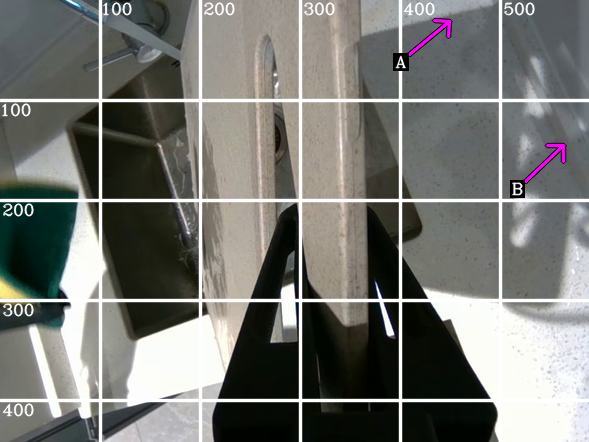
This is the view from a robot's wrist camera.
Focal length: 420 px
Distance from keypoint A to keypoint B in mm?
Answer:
188 mm
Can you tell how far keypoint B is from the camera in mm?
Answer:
430 mm
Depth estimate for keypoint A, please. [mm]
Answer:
475 mm
